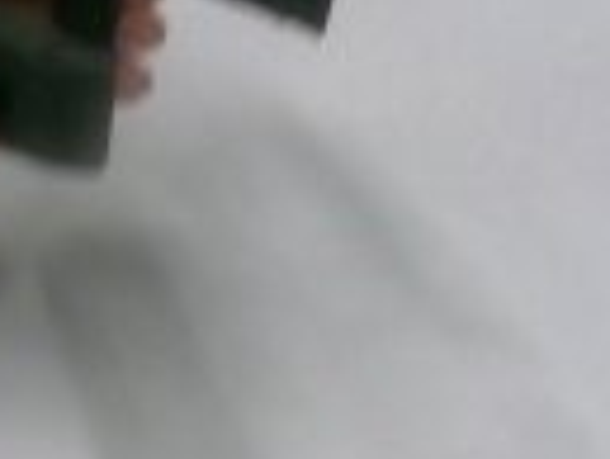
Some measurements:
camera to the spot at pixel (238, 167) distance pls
0.400 meters
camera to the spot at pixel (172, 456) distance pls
0.293 meters
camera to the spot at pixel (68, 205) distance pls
0.388 meters
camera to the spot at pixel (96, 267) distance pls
0.360 meters
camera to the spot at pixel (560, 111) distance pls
0.418 meters
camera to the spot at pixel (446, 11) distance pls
0.486 meters
